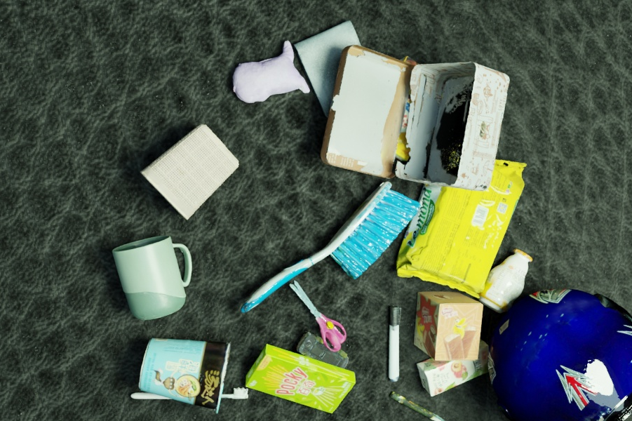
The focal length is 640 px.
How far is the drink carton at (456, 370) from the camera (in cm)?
110.5
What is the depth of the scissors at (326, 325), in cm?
102.2
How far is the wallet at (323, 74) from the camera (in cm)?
98.9
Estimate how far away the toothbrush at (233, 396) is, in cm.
100.9
